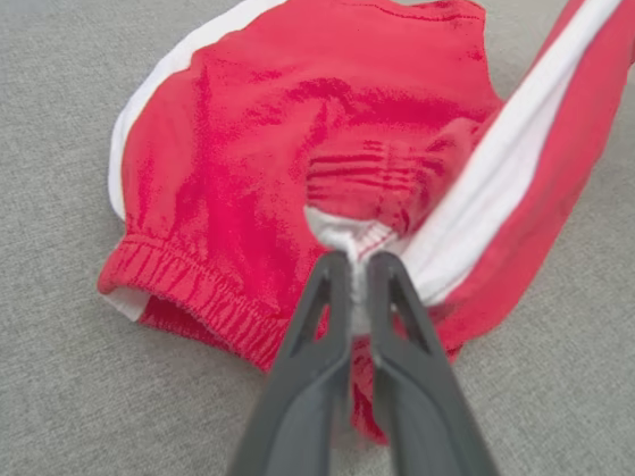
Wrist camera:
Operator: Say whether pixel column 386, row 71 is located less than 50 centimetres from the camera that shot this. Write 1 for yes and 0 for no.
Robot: 1
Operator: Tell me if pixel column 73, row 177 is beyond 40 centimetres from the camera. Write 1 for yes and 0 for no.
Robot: 0
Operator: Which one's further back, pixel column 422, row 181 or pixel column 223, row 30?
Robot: Pixel column 223, row 30
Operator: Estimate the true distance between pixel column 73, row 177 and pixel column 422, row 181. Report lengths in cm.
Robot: About 17.7 centimetres
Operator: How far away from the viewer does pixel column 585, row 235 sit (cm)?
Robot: About 27.2 centimetres
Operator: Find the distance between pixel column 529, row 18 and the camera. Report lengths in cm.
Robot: About 43.5 centimetres
